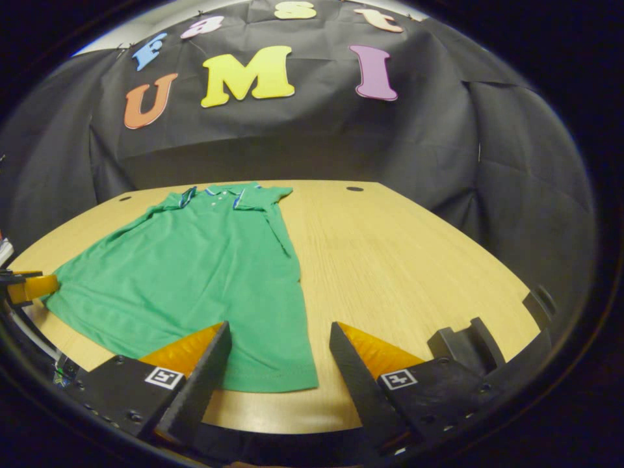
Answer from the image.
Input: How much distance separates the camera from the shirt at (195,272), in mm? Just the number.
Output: 233
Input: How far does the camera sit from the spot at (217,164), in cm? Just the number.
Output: 67.1
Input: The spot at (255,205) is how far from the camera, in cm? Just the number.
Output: 44.1
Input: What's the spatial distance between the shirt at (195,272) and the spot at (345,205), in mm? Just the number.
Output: 362
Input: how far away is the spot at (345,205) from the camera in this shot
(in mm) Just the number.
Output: 480
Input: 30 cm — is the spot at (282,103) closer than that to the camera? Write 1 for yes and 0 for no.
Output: 0
